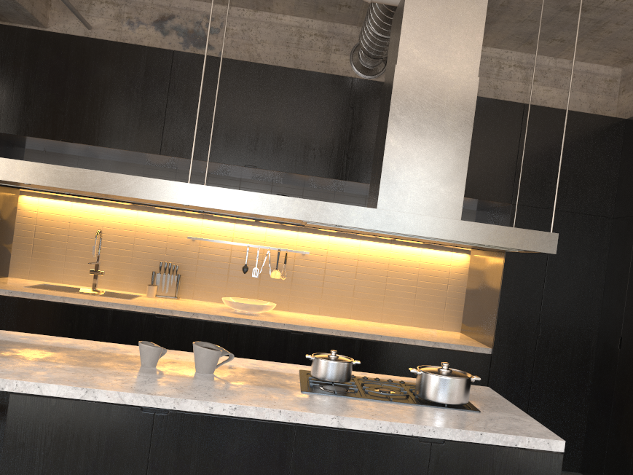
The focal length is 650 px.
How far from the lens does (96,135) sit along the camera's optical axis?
5.21 meters

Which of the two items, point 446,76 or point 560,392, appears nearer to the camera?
point 446,76

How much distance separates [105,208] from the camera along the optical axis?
6204mm

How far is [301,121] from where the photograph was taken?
17.3 feet

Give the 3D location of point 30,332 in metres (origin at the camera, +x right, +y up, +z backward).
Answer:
(-2.26, -0.75, -5.17)

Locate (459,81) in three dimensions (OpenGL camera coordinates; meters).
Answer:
(0.63, 0.69, -2.84)

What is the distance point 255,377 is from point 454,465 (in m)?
1.01

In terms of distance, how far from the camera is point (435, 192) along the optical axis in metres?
2.83

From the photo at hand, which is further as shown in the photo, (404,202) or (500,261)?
(500,261)

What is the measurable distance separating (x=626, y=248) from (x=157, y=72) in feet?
13.2

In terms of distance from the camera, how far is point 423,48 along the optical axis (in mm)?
2844

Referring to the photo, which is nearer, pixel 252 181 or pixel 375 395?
pixel 375 395

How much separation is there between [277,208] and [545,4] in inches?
144

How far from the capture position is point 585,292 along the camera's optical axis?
537cm

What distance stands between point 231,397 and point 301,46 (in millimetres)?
4486

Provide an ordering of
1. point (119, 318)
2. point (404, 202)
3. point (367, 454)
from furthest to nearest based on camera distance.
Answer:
point (119, 318) → point (404, 202) → point (367, 454)

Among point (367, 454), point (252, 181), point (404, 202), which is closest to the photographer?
point (367, 454)

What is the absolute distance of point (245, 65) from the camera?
5.27 metres

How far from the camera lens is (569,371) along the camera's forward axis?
535 cm

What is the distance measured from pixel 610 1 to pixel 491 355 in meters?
2.96

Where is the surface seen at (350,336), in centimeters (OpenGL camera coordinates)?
(28, -81, -530)

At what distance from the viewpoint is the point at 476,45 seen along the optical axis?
9.37 feet

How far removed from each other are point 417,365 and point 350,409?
9.06ft
